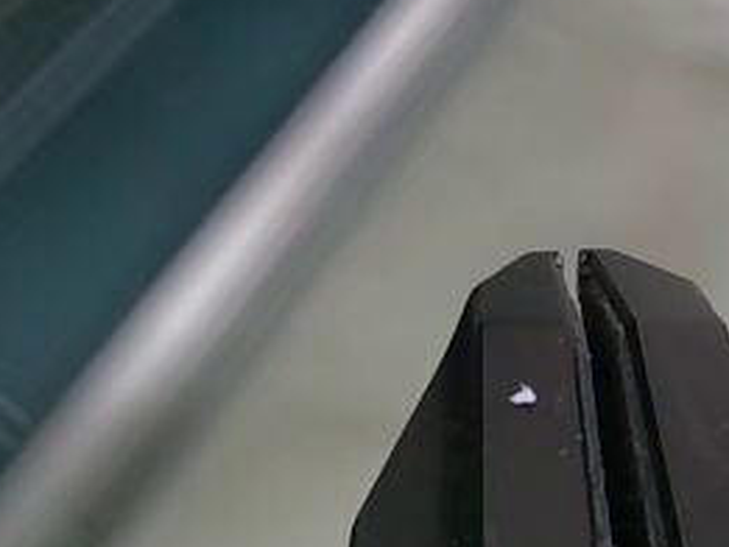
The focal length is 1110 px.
**Guess how far the spot at (599, 118) is from the lens. (Unit: cm) A rough figure will do. Use a full sentence.**
The spot at (599, 118) appears at a camera distance of 25 cm.

**How far is the spot at (587, 60) from where the picture was taken? (Unit: cm) A rough figure will do. Use a full sentence.**
The distance from the camera to the spot at (587, 60) comes out to 26 cm.

**How much is the distance from the spot at (699, 537) to the spot at (113, 514)? (Unit: cm) A rough figure will do. Reply in plain English.**
Straight-line distance, the spot at (699, 537) to the spot at (113, 514): 15 cm.

**How far away does the spot at (113, 514) sit from the point where this was shot? (Unit: cm) A rough figure will do. Use a full sentence.**
Looking through the camera, the spot at (113, 514) is about 19 cm away.

**Can you tell how far the spot at (710, 9) is from the camera? (Unit: cm) A rough figure will do. Use a full sentence.**
From the lens, the spot at (710, 9) is about 27 cm away.

**How far does the spot at (699, 537) lie from the point of view of this shot? (Unit: cm) A rough figure will do. Use a full sentence.**
Looking through the camera, the spot at (699, 537) is about 6 cm away.

**Of the spot at (501, 57) and the spot at (448, 425), which sits deeper in the scene? Use a full sentence.**
Seen from the camera, of the spot at (501, 57) and the spot at (448, 425) the further one is the spot at (501, 57).

